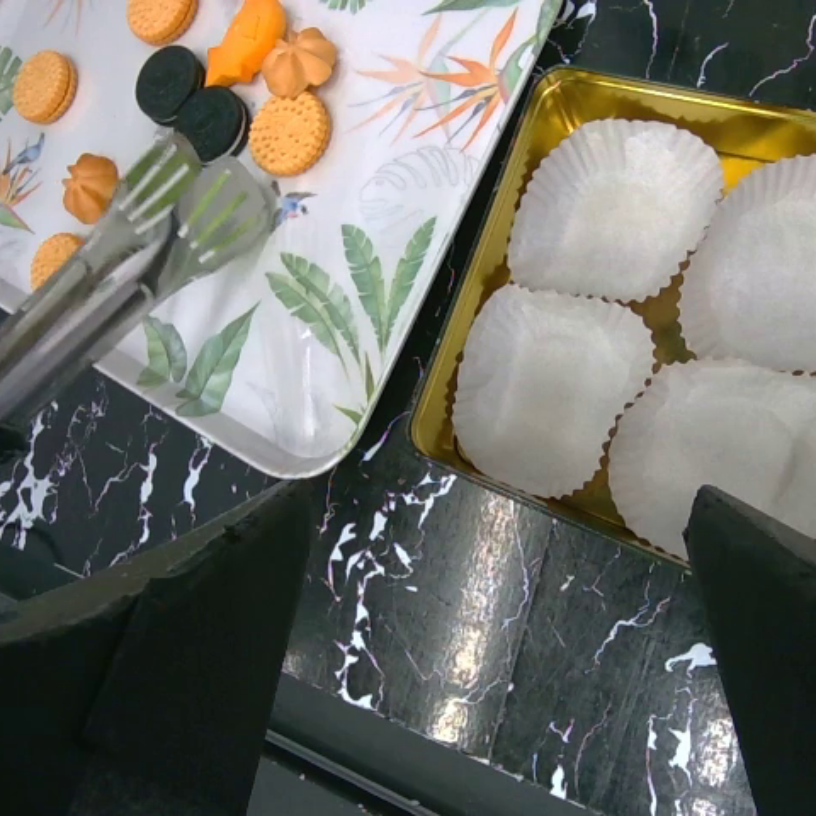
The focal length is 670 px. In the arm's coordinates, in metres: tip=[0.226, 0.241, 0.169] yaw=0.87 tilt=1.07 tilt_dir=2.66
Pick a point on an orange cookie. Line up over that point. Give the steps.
Orange cookie: pixel (291, 128)
Going straight down, the gripper lands at: (621, 511)
Error right in the picture ~ -0.166 m
Error up in the picture ~ 0.206 m
Picture right, in the arm's axes = (cos(yaw), sin(yaw)) = (cos(0.87), sin(0.87)) = (0.645, 0.764)
Picture up, in the arm's axes = (-sin(yaw), cos(yaw)) = (-0.764, 0.645)
Move = error right * picture right + error up * picture up = -0.166 * (0.645, 0.764) + 0.206 * (-0.764, 0.645) = (-0.264, 0.006) m
Target = tip + move = (0.226, 0.241) + (-0.264, 0.006) = (-0.038, 0.247) m
Length of the move = sqrt((-0.264)**2 + 0.006**2) = 0.264 m
Lined up before moving (within 0.02 m)? 0.264 >= 0.02, so no
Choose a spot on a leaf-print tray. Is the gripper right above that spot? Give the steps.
Leaf-print tray: pixel (272, 356)
Going straight down, the gripper lands at: (621, 511)
Error right in the picture ~ -0.186 m
Error up in the picture ~ 0.086 m
Picture right, in the arm's axes = (cos(yaw), sin(yaw)) = (cos(0.87), sin(0.87)) = (0.645, 0.764)
Picture up, in the arm's axes = (-sin(yaw), cos(yaw)) = (-0.764, 0.645)
Move = error right * picture right + error up * picture up = -0.186 * (0.645, 0.764) + 0.086 * (-0.764, 0.645) = (-0.186, -0.087) m
Target = tip + move = (0.226, 0.241) + (-0.186, -0.087) = (0.040, 0.154) m
Length of the move = sqrt((-0.186)**2 + (-0.087)**2) = 0.205 m
Lined up (within 0.02 m)? 0.205 >= 0.02, so no
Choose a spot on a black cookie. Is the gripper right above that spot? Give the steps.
Black cookie: pixel (174, 72)
Going straight down, the gripper lands at: (621, 511)
Error right in the picture ~ -0.248 m
Error up in the picture ~ 0.259 m
Picture right, in the arm's axes = (cos(yaw), sin(yaw)) = (cos(0.87), sin(0.87)) = (0.645, 0.764)
Picture up, in the arm's axes = (-sin(yaw), cos(yaw)) = (-0.764, 0.645)
Move = error right * picture right + error up * picture up = -0.248 * (0.645, 0.764) + 0.259 * (-0.764, 0.645) = (-0.358, -0.022) m
Target = tip + move = (0.226, 0.241) + (-0.358, -0.022) = (-0.132, 0.219) m
Length of the move = sqrt((-0.358)**2 + (-0.022)**2) = 0.359 m
Lined up (within 0.02 m)? 0.359 >= 0.02, so no
